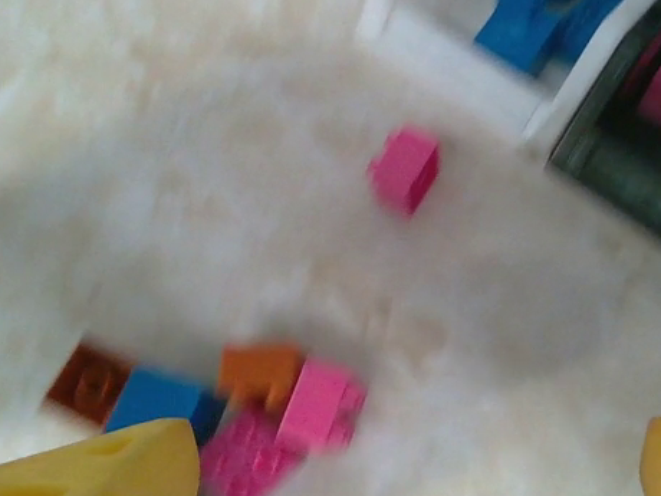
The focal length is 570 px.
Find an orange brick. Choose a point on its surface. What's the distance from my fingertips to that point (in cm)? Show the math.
Where the fingertips would meet: pixel (420, 446), depth ≈ 9.3 cm
Orange brick: pixel (259, 374), depth ≈ 23.0 cm
Forward = object depth - fingertip depth = 23.0 - 9.3 = 13.7 cm
Right of the fingertips ≈ -6.5 cm
Down from the fingertips ≈ 2.2 cm
Total distance = √(forward² + right² + down²) = √(13.7² + (-6.5)² + 2.2²) = 15.3 cm
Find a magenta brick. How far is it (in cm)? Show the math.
Position in the image: (405, 170)
Edge pixels: (383, 203), (427, 132)
Size in pixels = √((427 - 383)² + (203 - 132)²) = 84 px
Real size ≈ 4.1 cm
Depth = focal length × real size / size in pixels = 570 × 4.1 / 84 = 27.8 cm
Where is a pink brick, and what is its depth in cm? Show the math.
Position in the image: (242, 463)
Edge pixels: (213, 493), (275, 433)
Size in pixels = √((275 - 213)² + (493 - 433)²) = 86 px
Real size ≈ 3.3 cm
Depth = focal length × real size / size in pixels = 570 × 3.3 / 86 = 21.9 cm
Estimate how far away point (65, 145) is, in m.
0.311
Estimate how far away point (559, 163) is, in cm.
25.7
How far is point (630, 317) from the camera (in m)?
0.265
